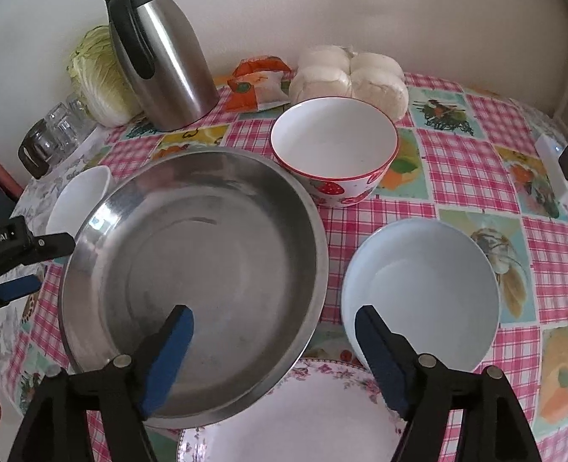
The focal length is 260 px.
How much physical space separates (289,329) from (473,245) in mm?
141

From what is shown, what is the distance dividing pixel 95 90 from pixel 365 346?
1.645 feet

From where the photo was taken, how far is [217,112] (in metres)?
0.365

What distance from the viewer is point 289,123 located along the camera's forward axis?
0.765 feet

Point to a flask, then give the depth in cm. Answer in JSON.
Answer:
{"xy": [164, 57], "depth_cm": 26.3}

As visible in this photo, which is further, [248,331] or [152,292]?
[152,292]

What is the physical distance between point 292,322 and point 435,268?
0.114 metres

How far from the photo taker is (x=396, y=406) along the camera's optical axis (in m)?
0.063

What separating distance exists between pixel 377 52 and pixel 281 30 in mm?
182

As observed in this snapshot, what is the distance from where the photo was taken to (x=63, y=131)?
364 mm

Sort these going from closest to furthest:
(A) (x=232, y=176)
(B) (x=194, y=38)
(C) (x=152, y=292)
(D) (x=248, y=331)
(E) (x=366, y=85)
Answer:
1. (D) (x=248, y=331)
2. (C) (x=152, y=292)
3. (A) (x=232, y=176)
4. (E) (x=366, y=85)
5. (B) (x=194, y=38)

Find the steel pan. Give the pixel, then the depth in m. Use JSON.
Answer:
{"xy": [194, 276], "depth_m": 0.192}

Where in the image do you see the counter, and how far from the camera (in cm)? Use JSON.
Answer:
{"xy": [463, 170], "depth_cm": 24.0}

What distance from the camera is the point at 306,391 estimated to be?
0.157m

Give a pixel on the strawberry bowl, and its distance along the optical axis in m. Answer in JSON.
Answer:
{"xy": [335, 149], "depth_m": 0.243}

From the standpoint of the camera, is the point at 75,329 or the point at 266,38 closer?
the point at 75,329

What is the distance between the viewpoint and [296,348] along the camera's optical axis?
0.429ft

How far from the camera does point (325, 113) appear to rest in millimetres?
242

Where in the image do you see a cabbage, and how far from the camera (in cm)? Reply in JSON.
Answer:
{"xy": [99, 78], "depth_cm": 29.1}

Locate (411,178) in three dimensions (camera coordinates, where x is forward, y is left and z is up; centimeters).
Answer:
(24.5, -13.4, 5.5)

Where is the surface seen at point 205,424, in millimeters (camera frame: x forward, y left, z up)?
(109, 43, -108)

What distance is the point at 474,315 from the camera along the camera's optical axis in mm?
134

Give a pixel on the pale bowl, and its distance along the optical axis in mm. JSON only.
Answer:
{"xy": [421, 288], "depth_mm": 167}
